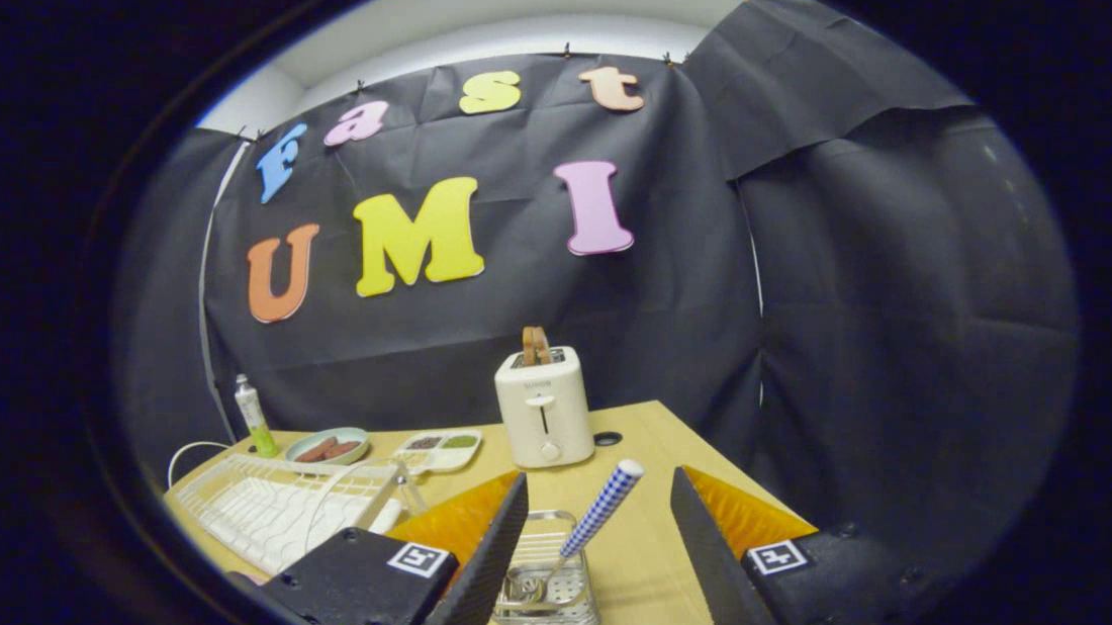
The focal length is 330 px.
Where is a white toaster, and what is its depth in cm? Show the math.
Position in the image: (540, 388)
Endpoints: (501, 415), (585, 401)
Size in the image = √((585 − 501)² + (415 − 401)²) = 85 px
Physical size ≈ 11.8 cm
Distance from the camera = focal length × physical size / size in the image = 330 × 11.8 / 85 = 45.8 cm
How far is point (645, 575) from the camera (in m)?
0.21
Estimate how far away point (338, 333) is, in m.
0.62
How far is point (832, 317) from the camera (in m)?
0.56
